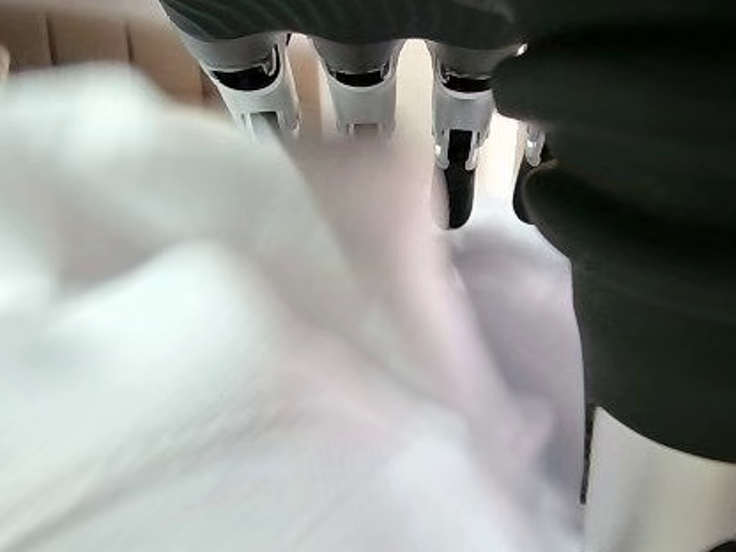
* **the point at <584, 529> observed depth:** 57mm.
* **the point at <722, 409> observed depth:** 44mm.
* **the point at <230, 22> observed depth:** 89mm.
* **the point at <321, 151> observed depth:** 108mm.
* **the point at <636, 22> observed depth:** 47mm.
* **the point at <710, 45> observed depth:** 43mm.
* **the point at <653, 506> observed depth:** 49mm.
